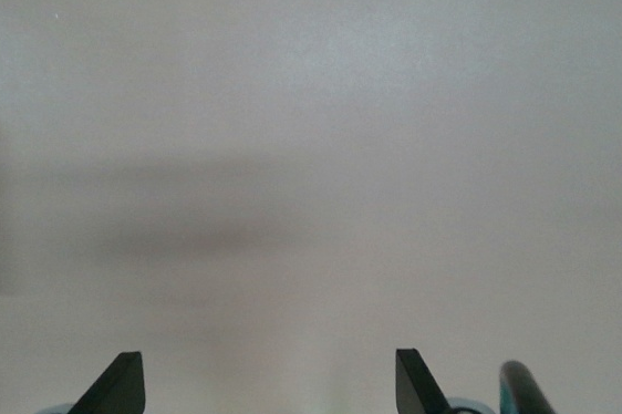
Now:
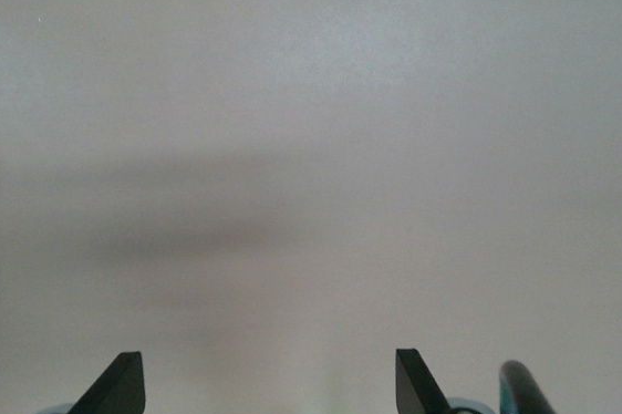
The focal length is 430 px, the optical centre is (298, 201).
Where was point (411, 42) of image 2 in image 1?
[422, 48]
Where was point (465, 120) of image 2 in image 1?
[473, 126]
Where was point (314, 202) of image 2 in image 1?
[323, 203]
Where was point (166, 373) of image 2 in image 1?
[170, 370]
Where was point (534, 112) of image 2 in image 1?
[540, 120]
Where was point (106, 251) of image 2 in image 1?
[115, 247]
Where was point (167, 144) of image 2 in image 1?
[179, 142]
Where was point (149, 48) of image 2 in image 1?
[165, 46]
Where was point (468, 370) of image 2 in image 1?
[470, 374]
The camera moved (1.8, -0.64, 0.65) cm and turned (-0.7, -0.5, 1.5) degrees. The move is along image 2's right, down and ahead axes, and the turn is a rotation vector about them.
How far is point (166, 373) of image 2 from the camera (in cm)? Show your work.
In image 1: (170, 370)
Lens distortion: small
Without the rotation = (170, 370) rotated by (0.7, 0.5, -1.5) degrees = (179, 367)
Disparity in x = 179 − 166 = 13 px
Pixels from centre = 179 − 298 = -119 px
Depth = (focal length × move right − pixels from centre × move ahead) ÷ disparity = (430 × 1.8 − (-119) × 0.65) ÷ 13 = (774 − (-77.35)) ÷ 13 = 851.35 ÷ 13 = 65.5 cm
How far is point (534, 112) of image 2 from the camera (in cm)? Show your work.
In image 1: (540, 120)
Lens distortion: small
Without the rotation = (540, 120) rotated by (0.7, 0.5, -1.5) degrees = (543, 108)
Disparity in x = 543 − 534 = 9 px, too small to triangulate
Depth ≈ 57.5 cm
